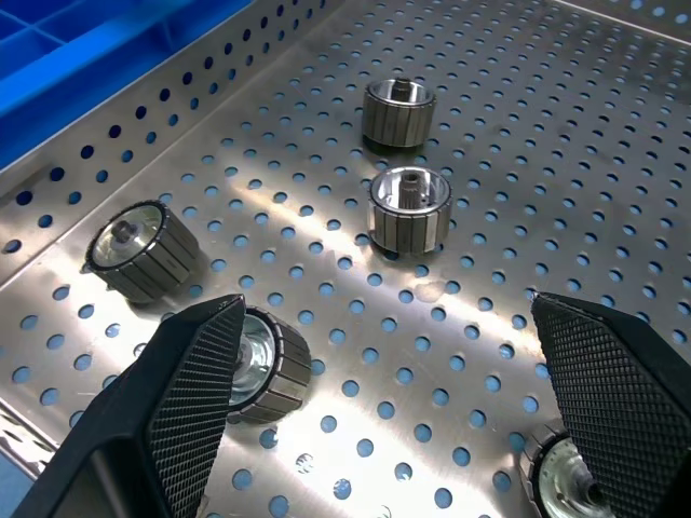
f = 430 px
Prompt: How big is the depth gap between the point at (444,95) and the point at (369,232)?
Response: 2.6 inches

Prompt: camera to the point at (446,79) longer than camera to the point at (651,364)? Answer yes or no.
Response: yes

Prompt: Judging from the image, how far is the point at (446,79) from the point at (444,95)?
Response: 0.7 inches

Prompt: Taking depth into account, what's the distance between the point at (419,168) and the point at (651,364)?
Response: 5.9 inches

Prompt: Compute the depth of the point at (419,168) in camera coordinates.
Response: 8.0 inches

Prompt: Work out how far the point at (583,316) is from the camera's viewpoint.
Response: 3.2 inches

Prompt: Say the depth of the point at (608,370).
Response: 2.9 inches

